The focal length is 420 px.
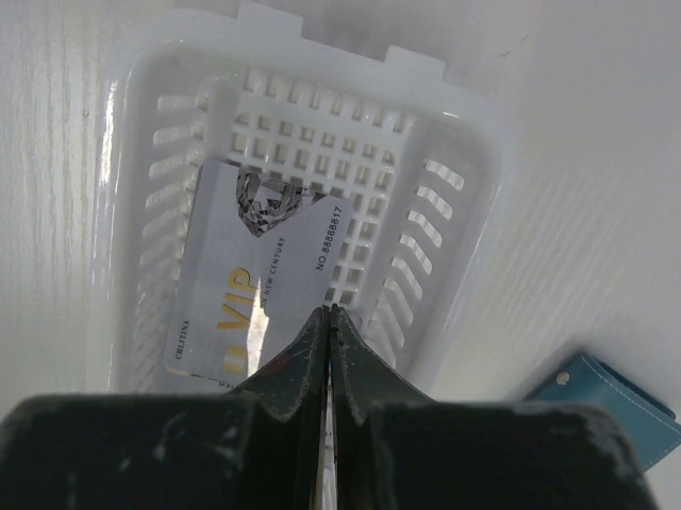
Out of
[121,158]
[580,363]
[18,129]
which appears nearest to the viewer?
[121,158]

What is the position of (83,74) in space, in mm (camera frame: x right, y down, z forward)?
(-81, -58, 129)

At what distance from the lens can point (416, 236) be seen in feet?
0.501

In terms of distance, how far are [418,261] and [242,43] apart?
0.093 metres

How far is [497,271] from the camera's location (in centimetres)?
16.8

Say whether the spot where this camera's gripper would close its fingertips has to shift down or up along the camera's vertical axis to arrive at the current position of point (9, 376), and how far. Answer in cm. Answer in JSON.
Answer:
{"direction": "down", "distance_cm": 3.0}

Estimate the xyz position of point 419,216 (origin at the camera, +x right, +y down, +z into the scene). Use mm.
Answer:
(28, -15, 149)

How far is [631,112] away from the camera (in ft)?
0.475

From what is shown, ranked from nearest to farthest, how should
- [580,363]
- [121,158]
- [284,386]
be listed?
1. [284,386]
2. [121,158]
3. [580,363]

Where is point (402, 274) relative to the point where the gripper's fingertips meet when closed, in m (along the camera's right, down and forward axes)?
(0.028, -0.014, 0.012)

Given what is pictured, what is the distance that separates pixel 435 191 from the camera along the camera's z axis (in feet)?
0.469

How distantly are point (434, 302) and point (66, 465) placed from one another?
121 millimetres

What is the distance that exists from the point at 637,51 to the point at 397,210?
0.094 m

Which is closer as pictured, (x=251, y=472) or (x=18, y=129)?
(x=251, y=472)

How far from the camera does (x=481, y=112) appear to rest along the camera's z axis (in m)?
0.110

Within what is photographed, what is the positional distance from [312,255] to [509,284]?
8.2 cm

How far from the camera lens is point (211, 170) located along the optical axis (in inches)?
5.55

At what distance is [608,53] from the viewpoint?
0.447 feet

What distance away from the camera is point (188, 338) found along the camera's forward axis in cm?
16.4

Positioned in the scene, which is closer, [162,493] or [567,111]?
[162,493]

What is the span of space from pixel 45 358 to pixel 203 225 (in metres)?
0.095

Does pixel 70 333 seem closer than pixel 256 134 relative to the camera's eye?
No

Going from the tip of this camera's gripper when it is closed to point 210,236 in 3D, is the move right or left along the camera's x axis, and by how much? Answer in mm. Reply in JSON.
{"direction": "left", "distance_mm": 43}

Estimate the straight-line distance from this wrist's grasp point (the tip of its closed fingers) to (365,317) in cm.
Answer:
2.4

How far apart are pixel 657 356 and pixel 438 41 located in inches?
6.85

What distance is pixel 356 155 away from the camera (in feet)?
0.462

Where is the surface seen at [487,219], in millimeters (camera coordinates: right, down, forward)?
(44, -12, 124)
